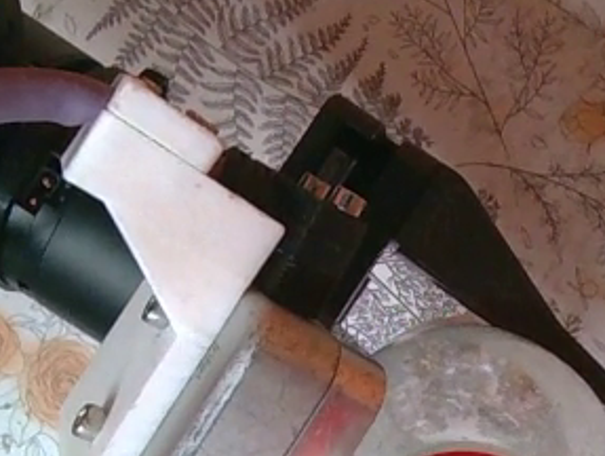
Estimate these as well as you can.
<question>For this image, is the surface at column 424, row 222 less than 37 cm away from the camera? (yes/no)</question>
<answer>yes</answer>
